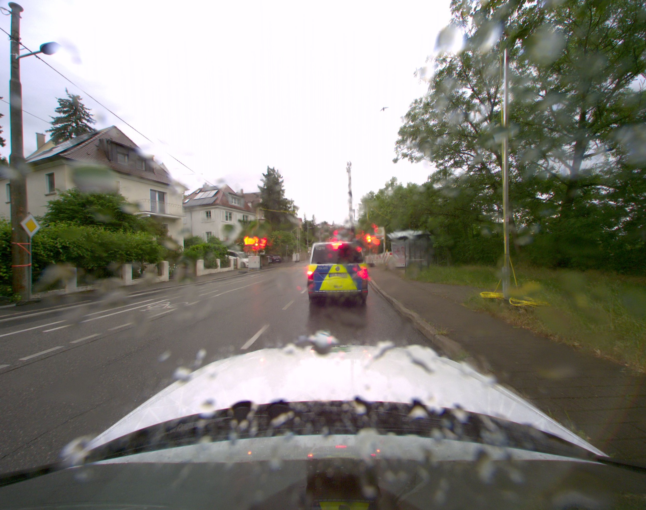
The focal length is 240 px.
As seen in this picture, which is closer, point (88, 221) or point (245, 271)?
point (88, 221)

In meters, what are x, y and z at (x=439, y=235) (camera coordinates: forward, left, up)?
(22.14, -10.23, 1.59)

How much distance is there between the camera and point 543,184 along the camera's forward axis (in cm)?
1157

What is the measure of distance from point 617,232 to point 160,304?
637 inches

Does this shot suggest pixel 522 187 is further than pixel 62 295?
Yes

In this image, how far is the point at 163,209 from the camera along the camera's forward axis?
2269 centimetres

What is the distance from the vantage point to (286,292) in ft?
32.3

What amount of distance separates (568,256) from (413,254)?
9.01 metres

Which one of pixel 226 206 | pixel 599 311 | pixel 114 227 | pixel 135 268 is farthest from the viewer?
pixel 226 206

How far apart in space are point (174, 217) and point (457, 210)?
77.8ft

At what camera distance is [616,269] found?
34.6ft

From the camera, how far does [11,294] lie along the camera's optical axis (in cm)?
767

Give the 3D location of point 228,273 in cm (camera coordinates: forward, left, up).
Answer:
(1992, 815, -159)

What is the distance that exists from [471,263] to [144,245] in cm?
2079

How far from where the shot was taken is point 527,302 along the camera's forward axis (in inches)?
176

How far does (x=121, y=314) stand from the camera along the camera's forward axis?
20.6 feet

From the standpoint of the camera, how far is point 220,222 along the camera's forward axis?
3472cm

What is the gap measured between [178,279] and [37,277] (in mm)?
7693

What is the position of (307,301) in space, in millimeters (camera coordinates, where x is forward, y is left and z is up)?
(7042, 586, -1391)

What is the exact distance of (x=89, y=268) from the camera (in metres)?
9.77

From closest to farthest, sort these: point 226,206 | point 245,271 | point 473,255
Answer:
point 473,255, point 245,271, point 226,206

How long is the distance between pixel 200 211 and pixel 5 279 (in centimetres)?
2938
